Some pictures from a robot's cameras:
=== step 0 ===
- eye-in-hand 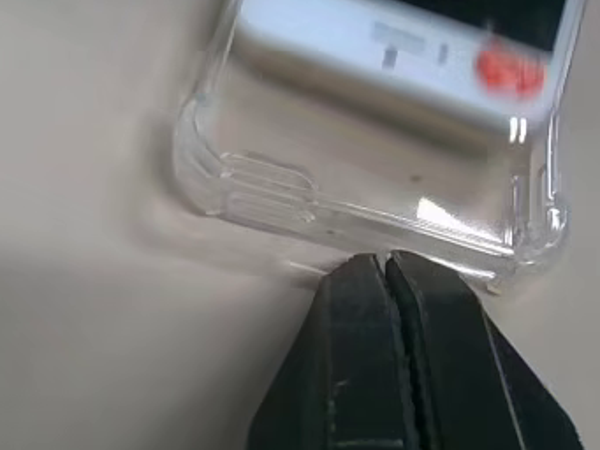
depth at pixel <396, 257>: 3.6 in
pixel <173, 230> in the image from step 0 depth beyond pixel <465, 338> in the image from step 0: 1.2 in
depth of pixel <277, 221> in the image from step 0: 4.1 in
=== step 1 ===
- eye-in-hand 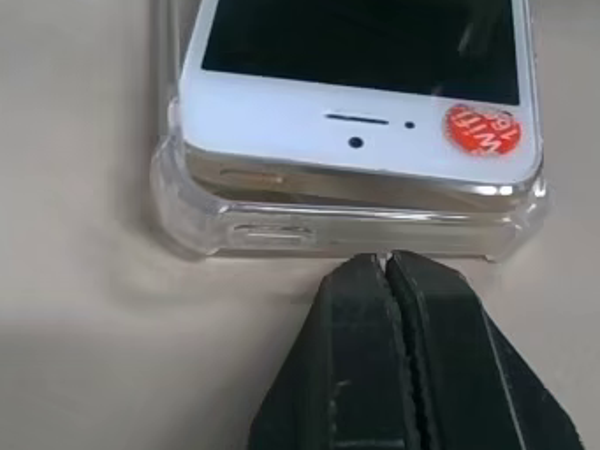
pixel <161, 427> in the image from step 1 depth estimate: 3.4 in
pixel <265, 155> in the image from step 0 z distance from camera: 4.2 in
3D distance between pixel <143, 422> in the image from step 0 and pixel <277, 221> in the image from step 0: 1.4 in
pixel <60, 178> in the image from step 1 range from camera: 4.2 in
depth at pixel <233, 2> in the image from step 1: 4.4 in
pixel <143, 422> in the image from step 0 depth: 3.5 in
